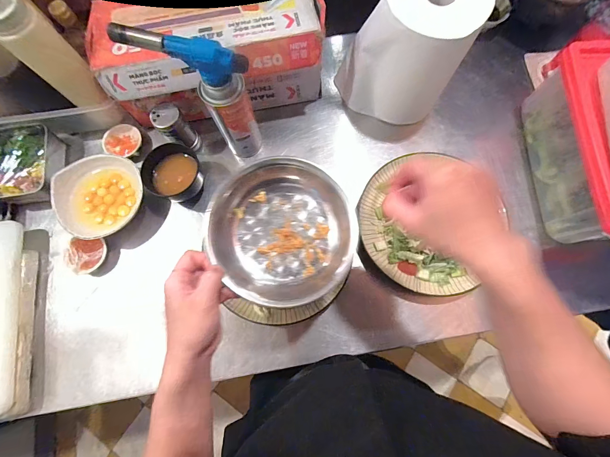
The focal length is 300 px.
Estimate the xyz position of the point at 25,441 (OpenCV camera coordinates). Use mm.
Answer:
(-1025, 782, 1090)

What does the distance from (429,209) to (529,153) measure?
1.409 feet

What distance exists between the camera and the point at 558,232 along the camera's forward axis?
0.496 metres

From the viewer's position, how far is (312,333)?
1.616 feet

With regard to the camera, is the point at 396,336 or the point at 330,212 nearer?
the point at 330,212

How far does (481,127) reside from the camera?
58.0 cm

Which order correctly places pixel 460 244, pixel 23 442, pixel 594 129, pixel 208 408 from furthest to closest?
pixel 23 442
pixel 594 129
pixel 208 408
pixel 460 244

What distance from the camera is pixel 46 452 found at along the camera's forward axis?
1110 mm

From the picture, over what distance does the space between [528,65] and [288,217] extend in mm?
608

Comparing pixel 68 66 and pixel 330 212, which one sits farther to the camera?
pixel 68 66

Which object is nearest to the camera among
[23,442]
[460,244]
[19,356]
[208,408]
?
[460,244]

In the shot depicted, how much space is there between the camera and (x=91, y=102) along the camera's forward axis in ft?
1.731

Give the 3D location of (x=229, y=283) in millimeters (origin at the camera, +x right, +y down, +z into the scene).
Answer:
(-86, 63, 340)

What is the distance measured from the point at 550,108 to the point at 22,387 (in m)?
0.978

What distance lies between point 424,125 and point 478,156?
11.5 centimetres

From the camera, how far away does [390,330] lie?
494 mm

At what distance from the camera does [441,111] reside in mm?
585

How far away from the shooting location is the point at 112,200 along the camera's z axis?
53.0 centimetres

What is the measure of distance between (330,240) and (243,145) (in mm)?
262

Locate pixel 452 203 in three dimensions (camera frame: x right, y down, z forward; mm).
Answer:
(127, -22, 258)

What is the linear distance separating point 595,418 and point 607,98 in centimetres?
42.8

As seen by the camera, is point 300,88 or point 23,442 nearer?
point 300,88

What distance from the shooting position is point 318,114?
587 millimetres
